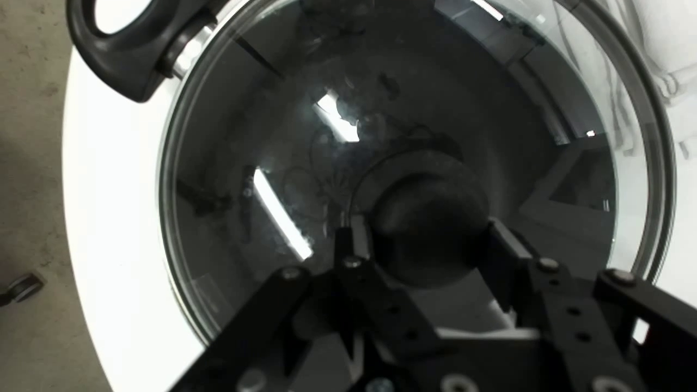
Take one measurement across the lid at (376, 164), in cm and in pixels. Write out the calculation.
Real span ~ 24.8 cm
Opposite edges: (160, 173), (671, 153)
Apparent span = sqrt((671 - 160)**2 + (173 - 153)**2) = 511 px
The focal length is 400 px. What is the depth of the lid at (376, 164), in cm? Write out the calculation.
Distance from the camera = focal length * real span / apparent span = 400 * 24.8 / 511 = 19.4 cm
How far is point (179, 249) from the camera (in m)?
0.20
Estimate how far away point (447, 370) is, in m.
0.07
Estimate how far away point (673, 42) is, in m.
0.27
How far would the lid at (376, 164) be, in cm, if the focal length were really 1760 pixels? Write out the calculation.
Distance from the camera = focal length * real span / apparent span = 1760 * 24.8 / 511 = 85.4 cm
